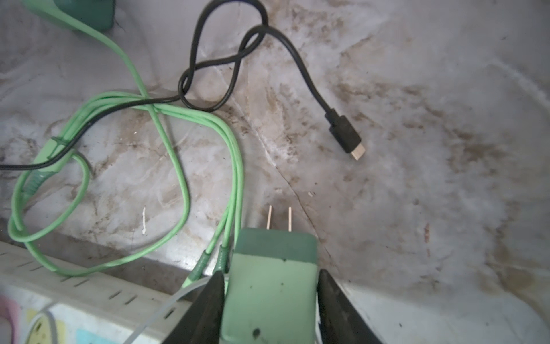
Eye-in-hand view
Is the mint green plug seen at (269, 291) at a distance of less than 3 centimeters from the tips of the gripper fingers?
Yes
